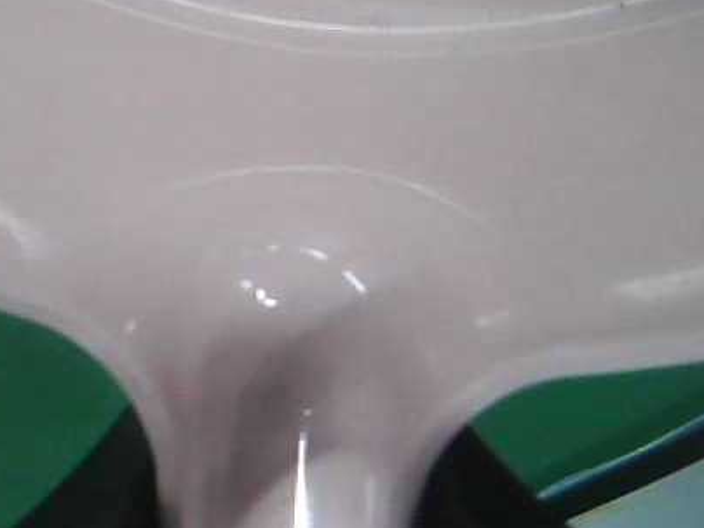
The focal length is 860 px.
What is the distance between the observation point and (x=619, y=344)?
152 millimetres

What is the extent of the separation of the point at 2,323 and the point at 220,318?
0.313ft

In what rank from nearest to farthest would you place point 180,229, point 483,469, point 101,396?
1. point 483,469
2. point 180,229
3. point 101,396

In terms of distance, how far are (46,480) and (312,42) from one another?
19.1 cm

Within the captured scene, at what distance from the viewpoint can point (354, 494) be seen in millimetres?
89

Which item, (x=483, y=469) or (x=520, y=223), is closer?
(x=483, y=469)

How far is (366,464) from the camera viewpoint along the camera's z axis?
9.5 cm

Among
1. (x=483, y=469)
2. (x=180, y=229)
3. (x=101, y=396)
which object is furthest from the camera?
(x=101, y=396)

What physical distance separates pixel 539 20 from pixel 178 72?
0.052 m

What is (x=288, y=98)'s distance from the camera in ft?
0.419

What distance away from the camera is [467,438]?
0.323 feet

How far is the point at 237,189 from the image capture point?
0.119 m

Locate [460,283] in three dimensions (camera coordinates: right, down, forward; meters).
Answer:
(0.014, 0.002, 0.115)

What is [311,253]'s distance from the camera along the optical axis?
0.115 metres

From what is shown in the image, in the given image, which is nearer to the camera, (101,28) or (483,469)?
(483,469)

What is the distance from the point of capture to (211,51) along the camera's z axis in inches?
4.99

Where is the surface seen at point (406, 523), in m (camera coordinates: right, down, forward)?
(0.005, 0.025, 0.084)

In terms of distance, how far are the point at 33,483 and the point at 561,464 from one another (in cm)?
16.2

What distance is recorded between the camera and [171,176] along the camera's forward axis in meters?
0.117

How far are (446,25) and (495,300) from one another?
38mm

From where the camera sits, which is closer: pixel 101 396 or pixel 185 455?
pixel 185 455

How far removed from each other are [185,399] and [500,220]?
4.8cm

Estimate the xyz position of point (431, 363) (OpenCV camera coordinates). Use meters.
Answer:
(0.010, 0.012, 0.107)
